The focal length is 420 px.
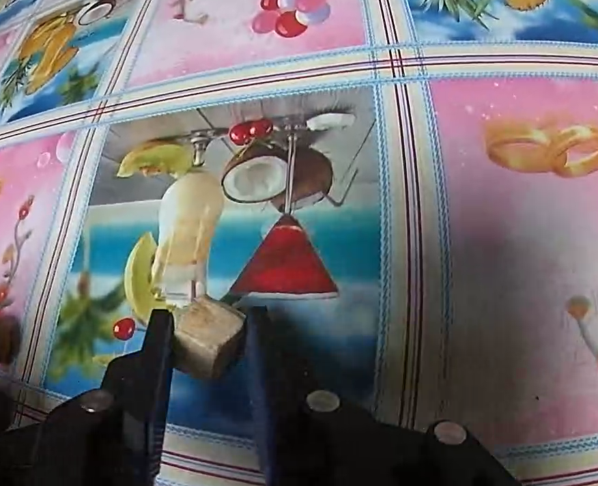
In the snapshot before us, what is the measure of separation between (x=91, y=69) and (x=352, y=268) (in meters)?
0.190

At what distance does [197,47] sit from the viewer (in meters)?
0.189

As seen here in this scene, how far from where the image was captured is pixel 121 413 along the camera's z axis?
7.3cm

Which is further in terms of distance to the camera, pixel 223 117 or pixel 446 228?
pixel 223 117

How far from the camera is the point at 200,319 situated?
113 millimetres

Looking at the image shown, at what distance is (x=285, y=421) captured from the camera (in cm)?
7.7

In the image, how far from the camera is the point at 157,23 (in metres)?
0.209

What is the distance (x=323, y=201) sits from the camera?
14.1 centimetres

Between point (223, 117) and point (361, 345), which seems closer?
point (361, 345)

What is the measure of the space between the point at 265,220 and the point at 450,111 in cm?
7.9

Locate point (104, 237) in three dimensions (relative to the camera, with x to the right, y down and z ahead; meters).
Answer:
(-0.078, -0.002, 0.157)

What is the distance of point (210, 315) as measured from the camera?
0.115 m

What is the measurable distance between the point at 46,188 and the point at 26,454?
0.154 metres

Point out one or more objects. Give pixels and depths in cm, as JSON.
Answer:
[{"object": "pale cube", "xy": [208, 335], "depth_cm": 11.1}]

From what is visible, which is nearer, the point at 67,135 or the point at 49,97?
the point at 67,135

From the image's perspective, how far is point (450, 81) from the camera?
147 mm

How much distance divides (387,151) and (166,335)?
0.307 feet

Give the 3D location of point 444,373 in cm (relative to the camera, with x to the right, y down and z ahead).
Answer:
(4.3, 3.7, 11.1)
